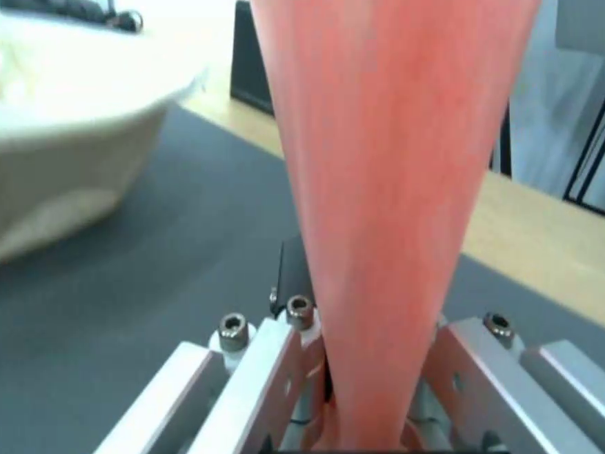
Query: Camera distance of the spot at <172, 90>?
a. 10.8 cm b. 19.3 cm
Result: b
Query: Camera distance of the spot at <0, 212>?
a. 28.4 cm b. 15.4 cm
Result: b
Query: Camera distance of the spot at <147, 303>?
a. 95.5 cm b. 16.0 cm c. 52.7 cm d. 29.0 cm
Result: b
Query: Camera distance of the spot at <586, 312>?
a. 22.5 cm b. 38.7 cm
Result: a
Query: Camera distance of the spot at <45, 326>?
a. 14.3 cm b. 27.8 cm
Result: a
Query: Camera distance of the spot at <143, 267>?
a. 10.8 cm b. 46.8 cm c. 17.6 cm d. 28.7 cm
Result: c
